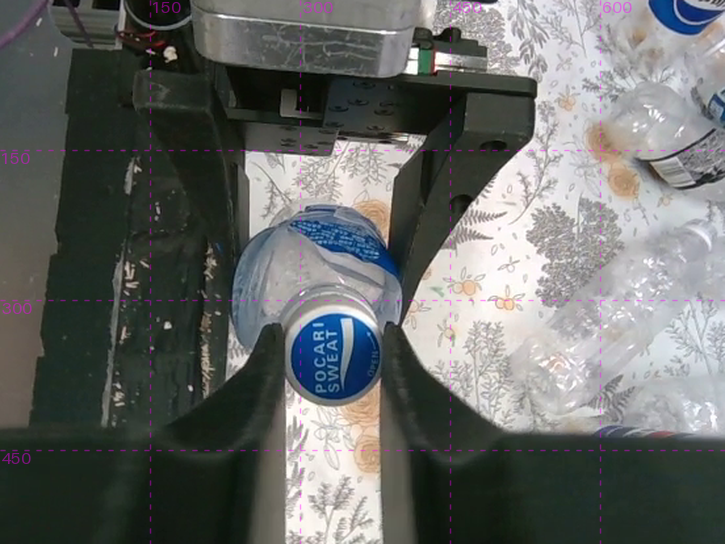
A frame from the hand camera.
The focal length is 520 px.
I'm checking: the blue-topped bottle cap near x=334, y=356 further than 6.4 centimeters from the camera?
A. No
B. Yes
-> B. Yes
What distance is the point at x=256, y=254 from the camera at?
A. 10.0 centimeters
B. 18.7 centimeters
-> B. 18.7 centimeters
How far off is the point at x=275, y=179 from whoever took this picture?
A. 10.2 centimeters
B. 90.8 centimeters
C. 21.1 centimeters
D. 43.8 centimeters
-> D. 43.8 centimeters
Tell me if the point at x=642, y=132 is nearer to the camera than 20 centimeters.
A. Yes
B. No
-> B. No
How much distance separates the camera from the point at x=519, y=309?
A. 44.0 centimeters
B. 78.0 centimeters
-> A. 44.0 centimeters
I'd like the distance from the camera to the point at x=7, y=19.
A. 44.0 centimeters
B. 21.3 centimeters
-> A. 44.0 centimeters
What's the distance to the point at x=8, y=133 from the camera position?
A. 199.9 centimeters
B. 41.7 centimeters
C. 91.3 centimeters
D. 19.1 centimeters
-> B. 41.7 centimeters
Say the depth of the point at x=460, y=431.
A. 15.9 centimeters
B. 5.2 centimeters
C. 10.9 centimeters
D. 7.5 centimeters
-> D. 7.5 centimeters
